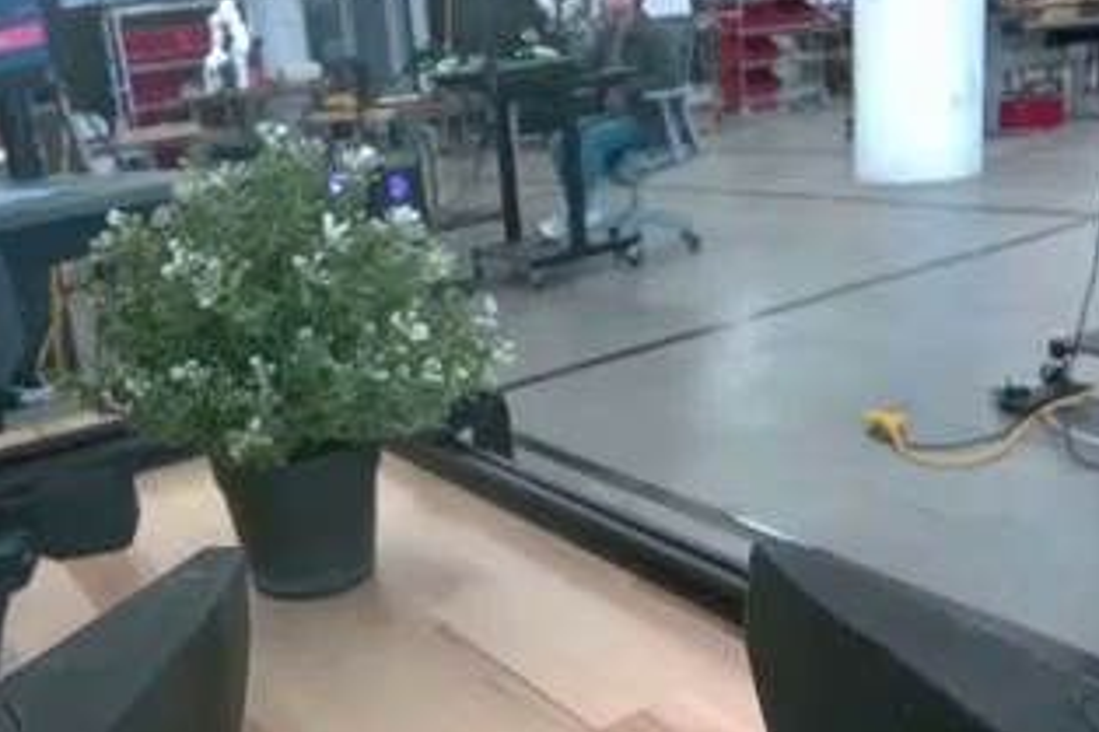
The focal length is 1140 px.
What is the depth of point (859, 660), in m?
0.084
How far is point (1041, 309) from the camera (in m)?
3.812
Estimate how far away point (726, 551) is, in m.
0.524
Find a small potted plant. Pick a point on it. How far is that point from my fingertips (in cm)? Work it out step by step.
Where the fingertips would meet: at (497, 580), depth: about 10.9 cm
Small potted plant: at (295, 344), depth: about 48.2 cm
Forward = object depth - fingertip depth = 48.2 - 10.9 = 37.3 cm
Right of the fingertips: about -4.9 cm
Down from the fingertips: about -3.6 cm
Distance = sqrt(forward^2 + right^2 + down^2) = sqrt(37.3^2 + (-4.9)^2 + (-3.6)^2) = 37.8 cm
